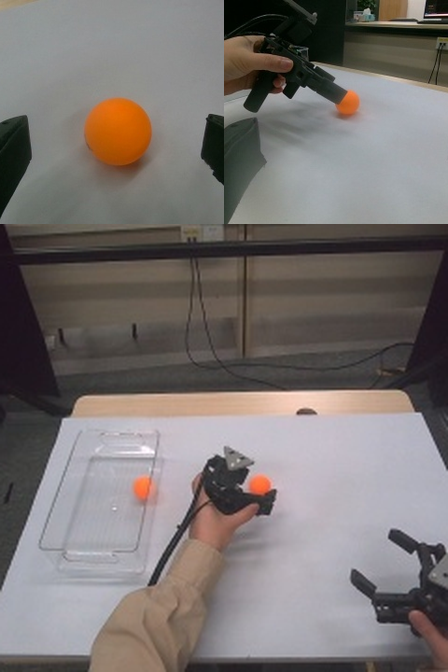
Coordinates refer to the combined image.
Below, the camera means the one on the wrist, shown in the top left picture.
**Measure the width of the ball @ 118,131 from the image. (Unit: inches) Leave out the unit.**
1.5

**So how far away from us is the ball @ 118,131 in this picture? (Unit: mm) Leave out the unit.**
107

